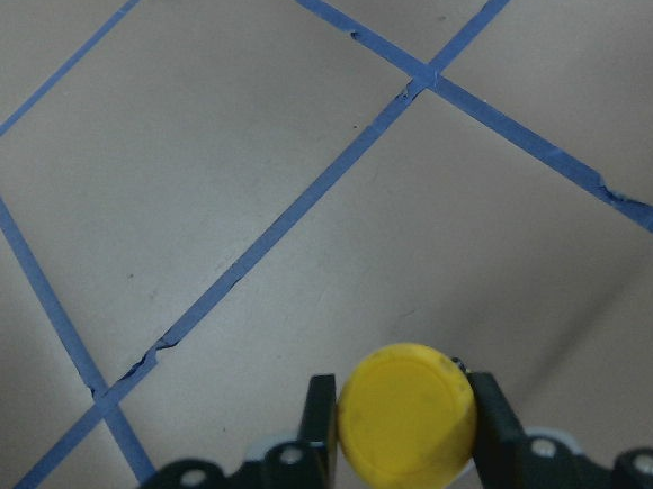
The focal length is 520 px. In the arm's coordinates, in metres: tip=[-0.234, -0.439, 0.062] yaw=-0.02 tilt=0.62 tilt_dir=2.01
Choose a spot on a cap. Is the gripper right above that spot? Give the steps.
Cap: at (409, 411)
Where the gripper would land: (401, 411)
Error right in the image ≈ 0.007 m
Error up in the image ≈ -0.003 m
Image right, in the arm's axes = (cos(yaw), sin(yaw)) = (cos(-0.02), sin(-0.02)) = (1.000, -0.020)
Image up, in the arm's axes = (-sin(yaw), cos(yaw)) = (0.020, 1.000)
Move = error right * image right + error up * image up = 0.007 * (1.000, -0.020) + (-0.003) * (0.020, 1.000) = (0.007, -0.003) m
Goal = tip + move = (-0.234, -0.439) + (0.007, -0.003) = (-0.227, -0.442) m
Length of the move = sqrt(0.007^2 + (-0.003)^2) = 0.008 m
Lined up (within 0.02 m)? 0.008 < 0.02, so yes
